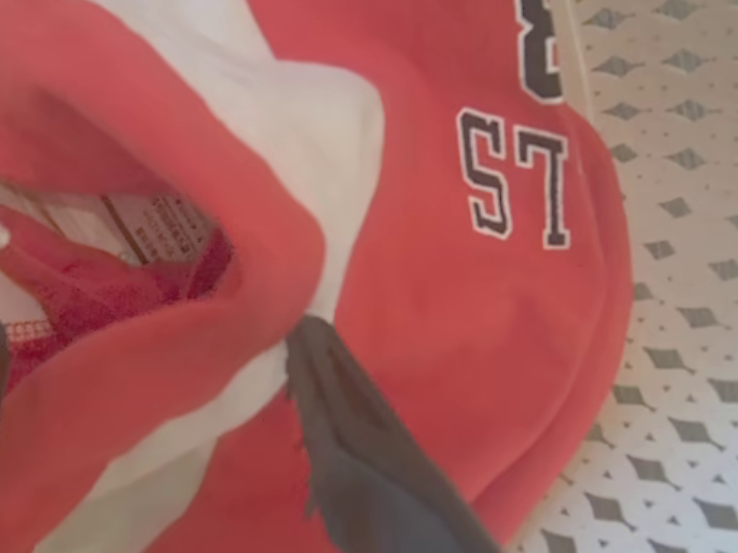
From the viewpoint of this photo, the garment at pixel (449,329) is 14.9 cm away.
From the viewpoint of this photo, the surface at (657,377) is 19.0 cm away.
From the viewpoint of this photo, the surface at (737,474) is 17.3 cm away.
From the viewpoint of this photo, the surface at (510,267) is 15.2 cm away.
